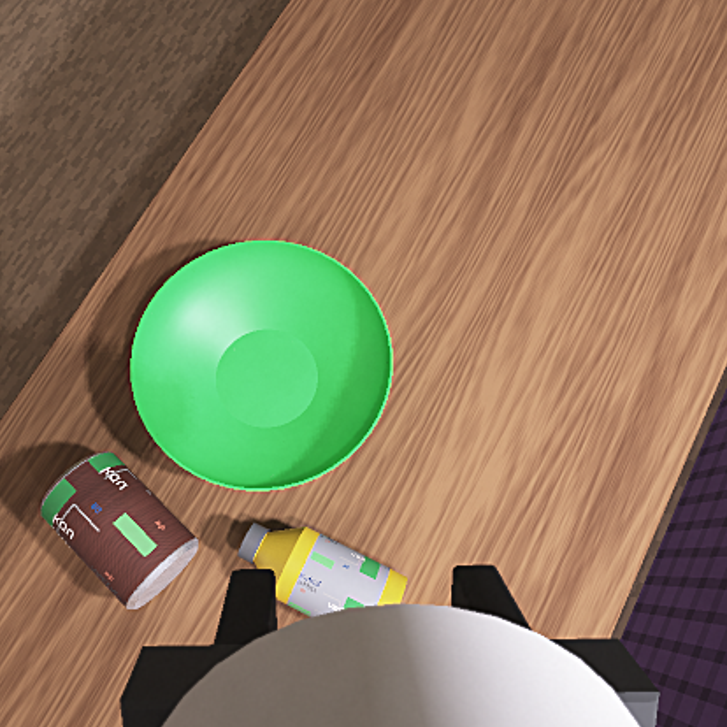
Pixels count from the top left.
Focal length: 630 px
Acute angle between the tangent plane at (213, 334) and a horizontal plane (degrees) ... 29
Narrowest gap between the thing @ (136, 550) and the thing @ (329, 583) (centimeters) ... 3.3
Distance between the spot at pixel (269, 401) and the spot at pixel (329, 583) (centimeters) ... 17.5
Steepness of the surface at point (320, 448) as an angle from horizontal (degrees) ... 38
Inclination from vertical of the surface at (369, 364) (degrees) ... 47
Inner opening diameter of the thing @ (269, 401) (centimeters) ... 21.4
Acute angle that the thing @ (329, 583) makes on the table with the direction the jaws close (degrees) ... 27
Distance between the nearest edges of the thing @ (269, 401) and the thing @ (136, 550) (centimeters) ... 3.3
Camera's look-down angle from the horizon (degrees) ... 72
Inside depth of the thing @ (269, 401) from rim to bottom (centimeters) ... 5.3
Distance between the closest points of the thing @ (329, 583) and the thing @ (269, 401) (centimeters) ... 2.8
